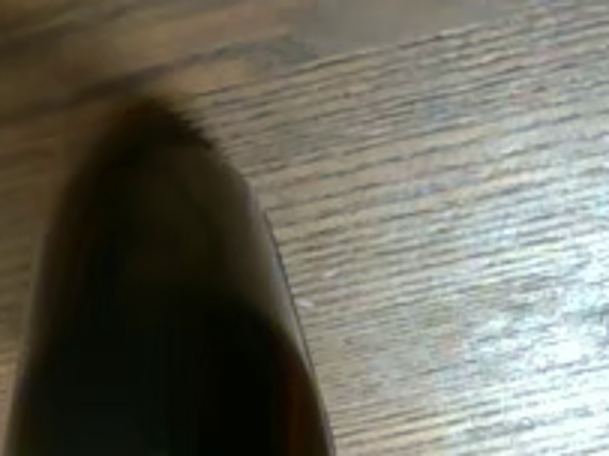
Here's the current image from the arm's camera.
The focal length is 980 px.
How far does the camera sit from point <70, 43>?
13.5 centimetres.
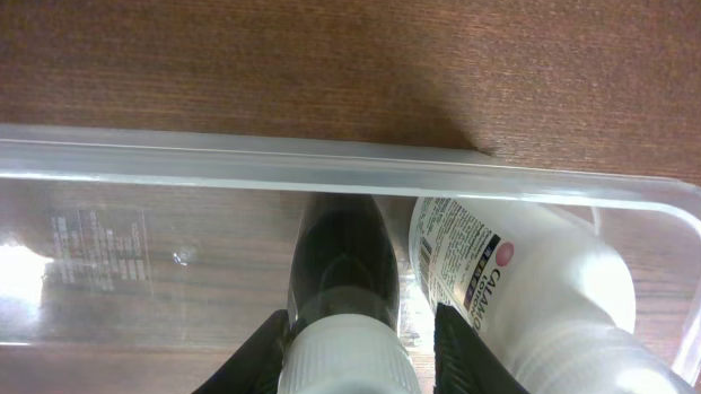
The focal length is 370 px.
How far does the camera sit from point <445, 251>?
12.6 centimetres.
